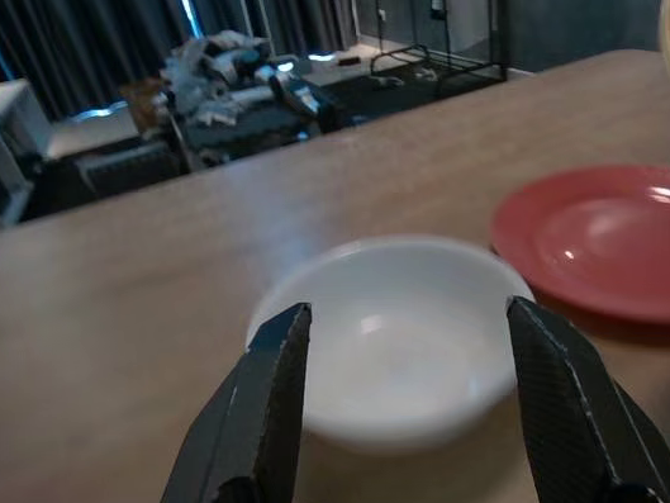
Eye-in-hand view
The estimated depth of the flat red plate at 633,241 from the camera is 34.0 centimetres.
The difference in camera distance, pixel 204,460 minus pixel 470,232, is -33.9 centimetres.
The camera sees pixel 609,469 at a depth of 6.5 centimetres.
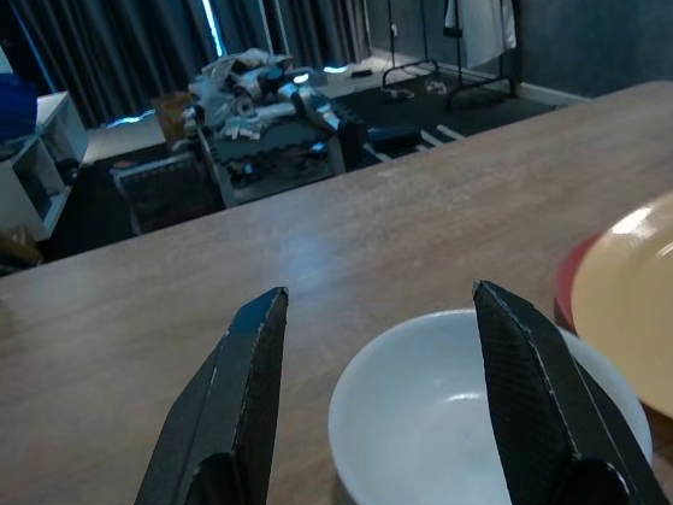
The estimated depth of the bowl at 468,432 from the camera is 26.8 centimetres.
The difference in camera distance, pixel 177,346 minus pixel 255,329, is 30.5 centimetres.
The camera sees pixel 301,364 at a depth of 34.8 centimetres.
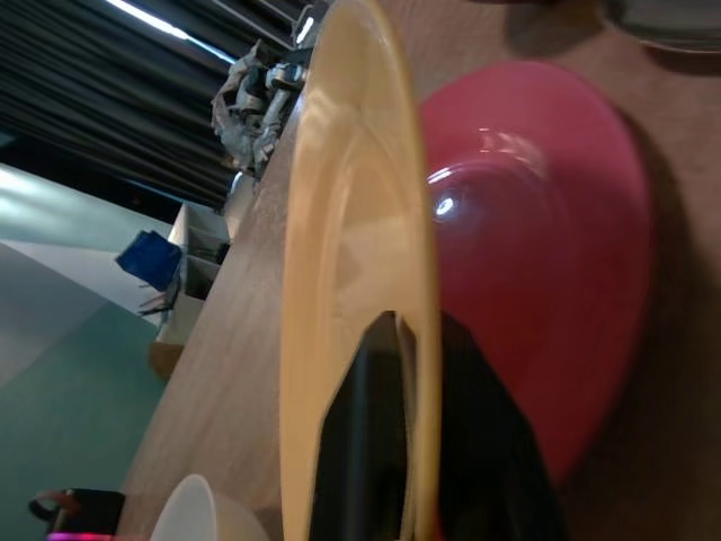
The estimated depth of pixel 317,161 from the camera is 18.9 centimetres.
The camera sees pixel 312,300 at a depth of 20.5 centimetres.
